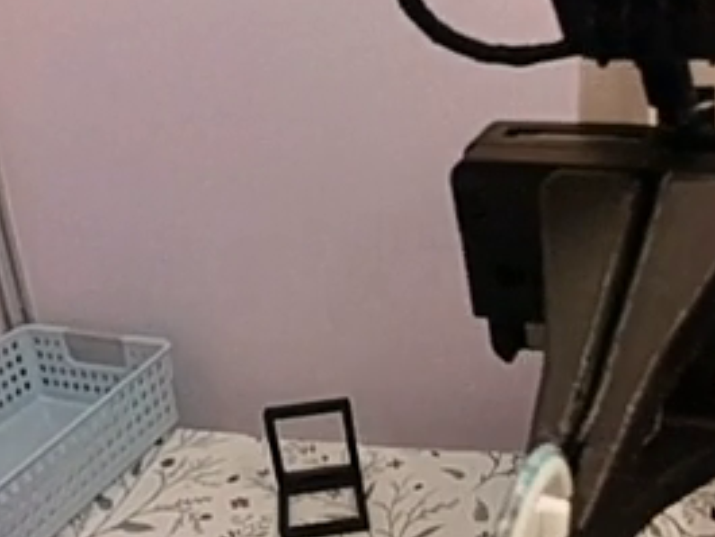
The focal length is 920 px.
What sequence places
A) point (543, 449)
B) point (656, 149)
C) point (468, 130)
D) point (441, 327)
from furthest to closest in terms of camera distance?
point (441, 327)
point (468, 130)
point (656, 149)
point (543, 449)

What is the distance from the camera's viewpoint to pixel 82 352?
0.923 m

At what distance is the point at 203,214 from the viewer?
2.813ft

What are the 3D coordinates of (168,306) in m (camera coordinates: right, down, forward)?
(-0.189, 0.039, 0.912)

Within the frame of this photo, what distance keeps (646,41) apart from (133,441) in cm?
73.4

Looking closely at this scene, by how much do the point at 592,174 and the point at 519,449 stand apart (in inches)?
27.23

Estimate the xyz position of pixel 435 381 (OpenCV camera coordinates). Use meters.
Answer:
(0.071, 0.105, 0.843)

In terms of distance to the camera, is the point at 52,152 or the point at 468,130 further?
the point at 52,152

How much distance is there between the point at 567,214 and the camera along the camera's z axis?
0.587 ft

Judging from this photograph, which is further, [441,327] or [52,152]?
[52,152]

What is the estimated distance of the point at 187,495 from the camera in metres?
0.770

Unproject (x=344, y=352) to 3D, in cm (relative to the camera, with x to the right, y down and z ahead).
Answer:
(-1.3, 7.8, 86.2)

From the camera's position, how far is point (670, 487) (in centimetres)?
17.1

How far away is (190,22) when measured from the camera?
0.790 metres

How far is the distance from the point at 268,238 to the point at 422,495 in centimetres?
27.4

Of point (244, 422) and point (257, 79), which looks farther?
point (244, 422)

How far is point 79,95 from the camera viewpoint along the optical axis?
857mm

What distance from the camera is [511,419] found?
2.729 ft

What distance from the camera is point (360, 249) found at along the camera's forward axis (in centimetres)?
81.7

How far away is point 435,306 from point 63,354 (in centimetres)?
40.3

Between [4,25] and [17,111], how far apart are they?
0.289 feet

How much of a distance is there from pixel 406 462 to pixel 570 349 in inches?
24.98

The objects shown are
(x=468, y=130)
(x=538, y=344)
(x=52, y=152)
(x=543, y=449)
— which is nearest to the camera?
(x=543, y=449)
